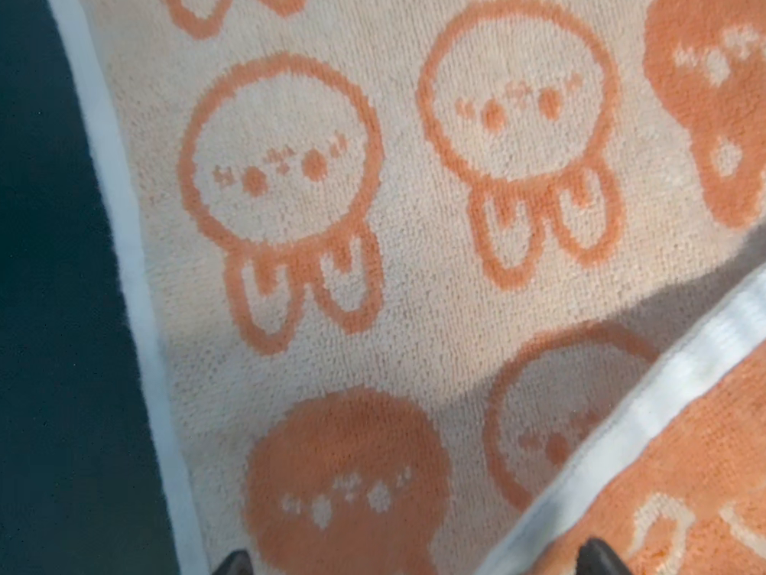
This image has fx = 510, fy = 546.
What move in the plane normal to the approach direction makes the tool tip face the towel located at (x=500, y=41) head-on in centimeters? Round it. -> 2 cm to the right / 8 cm up
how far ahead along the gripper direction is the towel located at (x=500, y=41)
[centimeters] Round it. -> 7 cm
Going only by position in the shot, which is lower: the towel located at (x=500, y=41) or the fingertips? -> the fingertips
